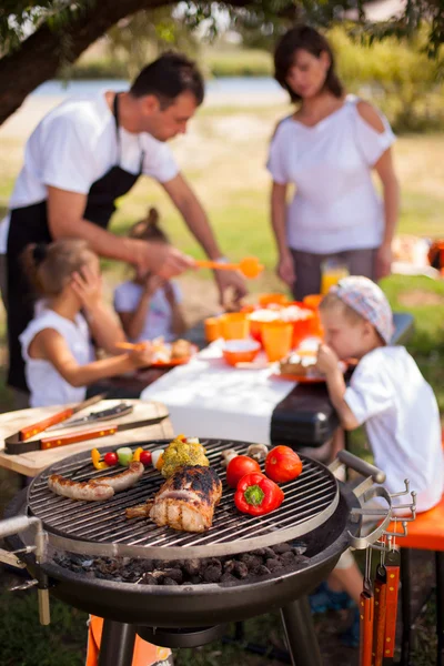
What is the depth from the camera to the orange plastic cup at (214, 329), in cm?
379.3
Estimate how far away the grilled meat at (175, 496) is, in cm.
199.1
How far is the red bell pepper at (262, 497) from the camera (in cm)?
206.8
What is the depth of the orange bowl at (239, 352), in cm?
341.0
